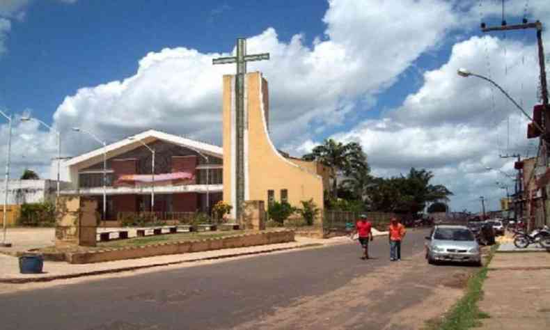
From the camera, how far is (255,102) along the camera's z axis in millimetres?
51594

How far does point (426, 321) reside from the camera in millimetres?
9516

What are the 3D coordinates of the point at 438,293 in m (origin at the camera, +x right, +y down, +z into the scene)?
(3.58, 2.82, 13.27)

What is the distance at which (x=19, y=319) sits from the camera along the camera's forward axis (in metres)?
9.55

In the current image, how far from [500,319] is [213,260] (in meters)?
16.1

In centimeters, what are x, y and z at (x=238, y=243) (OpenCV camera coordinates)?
(-187, 401, 3103)

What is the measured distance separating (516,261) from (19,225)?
170 ft

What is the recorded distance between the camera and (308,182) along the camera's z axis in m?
49.4

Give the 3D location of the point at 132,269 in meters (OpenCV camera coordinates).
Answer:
(-4.58, 3.37, 19.48)

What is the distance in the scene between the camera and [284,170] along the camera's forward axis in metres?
50.9

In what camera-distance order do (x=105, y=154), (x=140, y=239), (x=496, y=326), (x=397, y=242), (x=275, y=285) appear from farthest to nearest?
(x=105, y=154) > (x=140, y=239) > (x=397, y=242) > (x=275, y=285) > (x=496, y=326)

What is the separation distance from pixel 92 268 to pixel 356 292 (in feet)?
31.2

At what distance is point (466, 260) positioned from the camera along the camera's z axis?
2038 cm

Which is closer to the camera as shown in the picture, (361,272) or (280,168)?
(361,272)

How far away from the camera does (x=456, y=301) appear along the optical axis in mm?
12055

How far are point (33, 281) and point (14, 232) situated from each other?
3391 cm

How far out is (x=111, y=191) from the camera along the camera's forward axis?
6291 cm

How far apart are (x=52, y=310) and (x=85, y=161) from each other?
189 ft

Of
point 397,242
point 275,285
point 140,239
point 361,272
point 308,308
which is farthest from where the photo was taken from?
point 140,239

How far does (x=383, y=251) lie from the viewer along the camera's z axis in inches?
1110

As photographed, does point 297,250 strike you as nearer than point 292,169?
Yes

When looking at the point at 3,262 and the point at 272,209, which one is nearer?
the point at 3,262

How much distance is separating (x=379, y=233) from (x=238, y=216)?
1400cm
